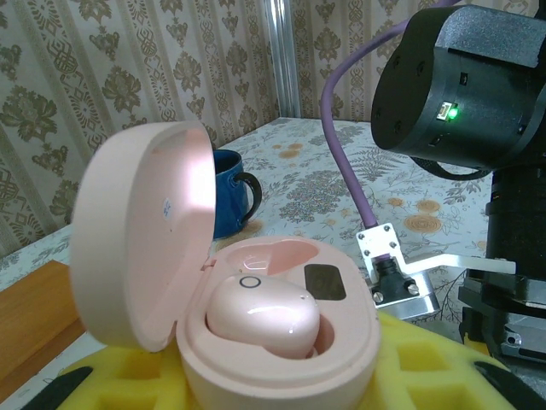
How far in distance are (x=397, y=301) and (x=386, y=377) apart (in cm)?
12.6

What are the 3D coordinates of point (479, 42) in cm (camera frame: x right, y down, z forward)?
(8.5, -6.8, 13.8)

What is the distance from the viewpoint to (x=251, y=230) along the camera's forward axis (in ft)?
1.362

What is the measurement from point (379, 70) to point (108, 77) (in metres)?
0.533

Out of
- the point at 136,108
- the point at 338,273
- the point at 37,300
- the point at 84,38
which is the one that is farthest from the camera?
the point at 136,108

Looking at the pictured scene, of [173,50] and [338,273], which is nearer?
[338,273]

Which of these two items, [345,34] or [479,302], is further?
[345,34]

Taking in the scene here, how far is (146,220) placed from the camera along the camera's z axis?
66 millimetres

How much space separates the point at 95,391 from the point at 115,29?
0.594m

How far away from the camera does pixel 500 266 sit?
16.0 cm

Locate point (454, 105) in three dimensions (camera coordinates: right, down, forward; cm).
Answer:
(7.7, -4.3, 14.1)

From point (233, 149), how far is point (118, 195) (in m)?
0.658

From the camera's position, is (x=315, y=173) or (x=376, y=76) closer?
(x=315, y=173)

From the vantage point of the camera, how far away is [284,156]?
61.5cm

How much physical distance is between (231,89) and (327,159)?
0.981 feet

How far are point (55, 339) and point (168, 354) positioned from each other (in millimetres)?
286

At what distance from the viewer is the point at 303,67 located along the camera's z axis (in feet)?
2.693

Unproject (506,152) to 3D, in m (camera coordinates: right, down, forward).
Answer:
(0.108, -0.025, 0.154)

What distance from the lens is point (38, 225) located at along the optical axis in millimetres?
478

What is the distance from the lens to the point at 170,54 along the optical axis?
1.959ft

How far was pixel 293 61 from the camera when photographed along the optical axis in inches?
32.28

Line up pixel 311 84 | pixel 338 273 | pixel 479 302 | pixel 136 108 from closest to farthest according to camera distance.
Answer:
1. pixel 338 273
2. pixel 479 302
3. pixel 136 108
4. pixel 311 84

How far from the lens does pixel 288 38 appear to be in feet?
2.602
